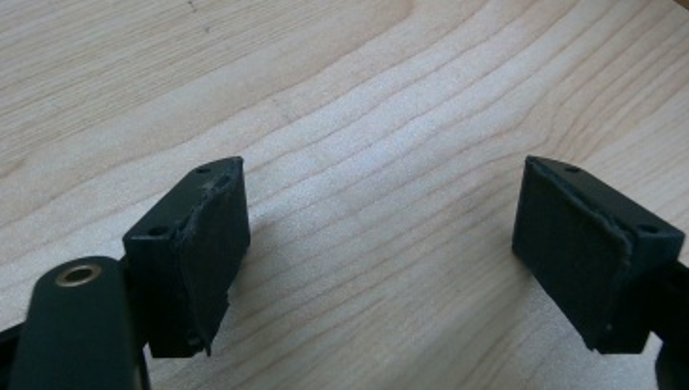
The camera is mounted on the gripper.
Query: Estimate the distance from the camera to the spot at pixel x=646, y=83.
(A) 13 centimeters
(B) 22 centimeters
Result: A
Query: What's the straight distance from the spot at pixel x=441, y=115 over to the spot at pixel x=592, y=325?
(A) 4 centimeters
(B) 7 centimeters
Result: B
Query: what is distance between the spot at pixel x=433, y=338 and the spot at pixel x=238, y=53
(A) 19 centimeters
(B) 10 centimeters
(C) 69 centimeters
(D) 37 centimeters
Result: B
Query: Quick one: depth of the spot at pixel x=441, y=115?
(A) 8 centimeters
(B) 12 centimeters
Result: B
